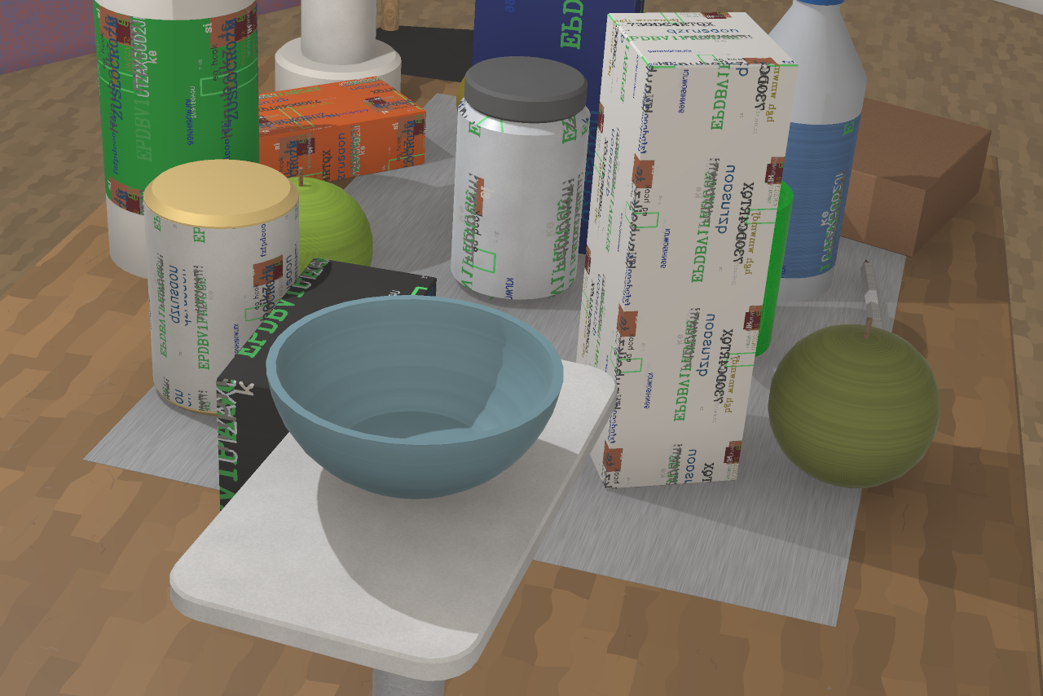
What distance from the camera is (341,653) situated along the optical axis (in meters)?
0.455

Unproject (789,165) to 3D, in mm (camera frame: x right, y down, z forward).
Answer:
(151, -103, 933)

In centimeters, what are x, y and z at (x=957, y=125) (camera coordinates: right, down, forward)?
(29.2, -14.9, 111.3)

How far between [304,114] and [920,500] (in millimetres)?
488

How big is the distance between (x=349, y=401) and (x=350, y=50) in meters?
0.669

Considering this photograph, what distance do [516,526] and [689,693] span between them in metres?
0.197

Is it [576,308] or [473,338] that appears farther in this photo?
[576,308]

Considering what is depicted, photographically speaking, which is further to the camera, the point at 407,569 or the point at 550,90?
the point at 550,90

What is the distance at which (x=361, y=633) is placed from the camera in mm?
456

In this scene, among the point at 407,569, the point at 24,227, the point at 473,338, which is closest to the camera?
the point at 407,569

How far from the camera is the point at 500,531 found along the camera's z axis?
50.1 centimetres

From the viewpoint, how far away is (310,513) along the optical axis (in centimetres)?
50.3

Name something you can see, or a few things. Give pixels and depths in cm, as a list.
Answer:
- box (681, 237): 73.1 cm
- bowl (414, 392): 55.3 cm

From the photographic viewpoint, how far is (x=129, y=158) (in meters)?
0.916

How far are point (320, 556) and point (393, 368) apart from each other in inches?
3.49

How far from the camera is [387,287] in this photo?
80.3 centimetres

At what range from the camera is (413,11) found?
414.2cm

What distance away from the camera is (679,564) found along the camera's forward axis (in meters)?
0.743
